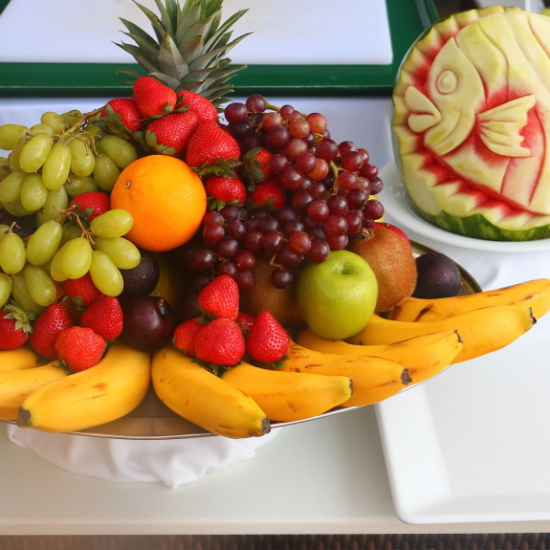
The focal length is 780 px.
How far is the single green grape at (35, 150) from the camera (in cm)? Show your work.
Edge pixels: (44, 132), (25, 172)
Real size ≈ 4.1 cm
Size in the image = sqrt((44 - 25)^2 + (172 - 132)^2) = 44 px
Distance = focal length * real size / size in the image = 780 * 4.1 / 44 = 72.7 cm
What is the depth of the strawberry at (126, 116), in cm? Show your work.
Edge pixels: (100, 117), (141, 117)
Real size ≈ 4.1 cm
Size in the image = 141 - 100 = 41 px
Distance = focal length * real size / size in the image = 780 * 4.1 / 41 = 78.0 cm
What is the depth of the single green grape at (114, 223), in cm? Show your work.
Edge pixels: (90, 227), (133, 221)
Real size ≈ 4.0 cm
Size in the image = sqrt((133 - 90)^2 + (227 - 221)^2) = 43 px
Distance = focal length * real size / size in the image = 780 * 4.0 / 43 = 72.6 cm
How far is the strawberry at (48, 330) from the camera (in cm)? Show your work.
Edge pixels: (60, 304), (36, 352)
Real size ≈ 4.9 cm
Size in the image = sqrt((60 - 36)^2 + (352 - 304)^2) = 54 px
Distance = focal length * real size / size in the image = 780 * 4.9 / 54 = 70.8 cm
